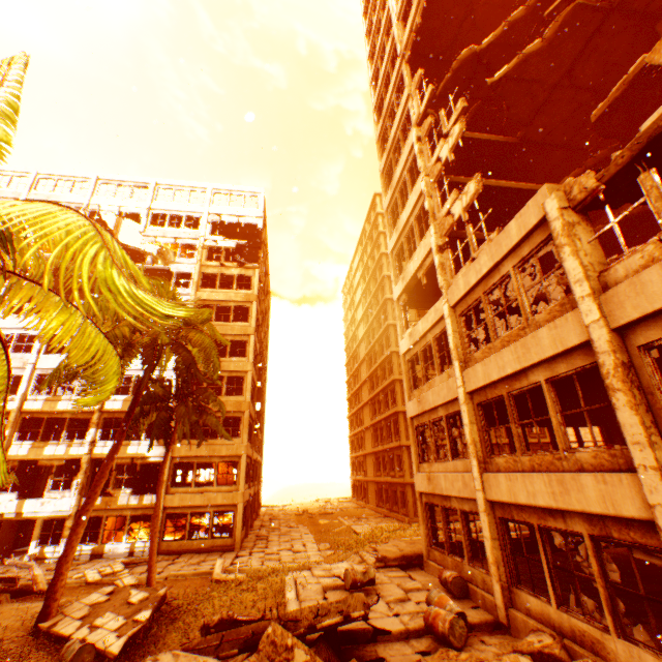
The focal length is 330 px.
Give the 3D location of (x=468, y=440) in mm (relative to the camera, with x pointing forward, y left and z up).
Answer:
(10078, -4173, -3323)

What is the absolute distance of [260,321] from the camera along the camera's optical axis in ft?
105

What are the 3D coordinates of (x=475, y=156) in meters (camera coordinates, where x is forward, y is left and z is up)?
(16.72, -7.29, 8.80)

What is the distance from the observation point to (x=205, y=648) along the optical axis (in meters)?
6.37

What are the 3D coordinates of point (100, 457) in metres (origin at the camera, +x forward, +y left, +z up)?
(21.91, 15.23, -8.39)

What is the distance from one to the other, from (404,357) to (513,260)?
26.8 ft

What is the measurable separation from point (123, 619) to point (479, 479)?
1136 cm

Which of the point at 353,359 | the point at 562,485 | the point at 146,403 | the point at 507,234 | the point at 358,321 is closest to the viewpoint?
the point at 562,485

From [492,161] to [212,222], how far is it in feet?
82.0

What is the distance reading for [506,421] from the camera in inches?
611

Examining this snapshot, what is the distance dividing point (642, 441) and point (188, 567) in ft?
66.3

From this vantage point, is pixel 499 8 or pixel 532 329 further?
pixel 499 8

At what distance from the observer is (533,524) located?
7.66 meters

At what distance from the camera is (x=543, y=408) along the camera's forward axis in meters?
15.2

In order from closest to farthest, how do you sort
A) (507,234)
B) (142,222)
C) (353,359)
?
1. (507,234)
2. (142,222)
3. (353,359)

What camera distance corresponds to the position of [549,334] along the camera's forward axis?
7.19 m

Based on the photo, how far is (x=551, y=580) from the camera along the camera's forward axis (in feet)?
23.4

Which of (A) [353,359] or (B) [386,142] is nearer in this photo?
(B) [386,142]

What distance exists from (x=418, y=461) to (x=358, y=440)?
3633cm

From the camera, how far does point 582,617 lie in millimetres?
6410

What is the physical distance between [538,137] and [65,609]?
1042 inches

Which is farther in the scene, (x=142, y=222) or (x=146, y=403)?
(x=142, y=222)

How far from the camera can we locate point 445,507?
11.9m
